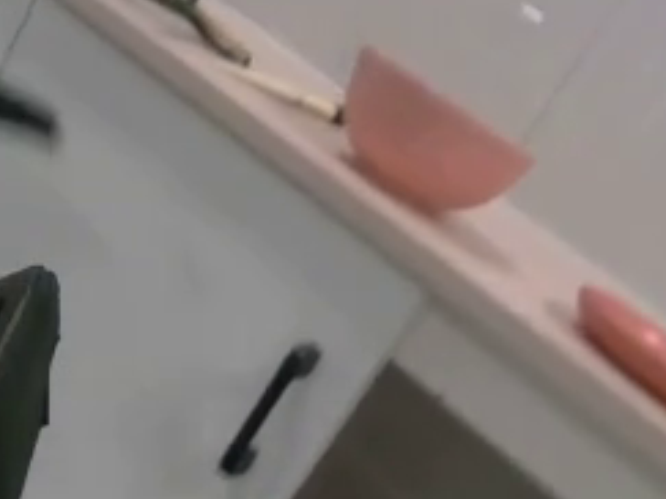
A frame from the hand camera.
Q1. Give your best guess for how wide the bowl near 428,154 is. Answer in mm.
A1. about 72 mm

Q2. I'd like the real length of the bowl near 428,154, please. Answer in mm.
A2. about 121 mm

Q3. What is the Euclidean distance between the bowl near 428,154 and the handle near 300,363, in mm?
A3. about 160 mm

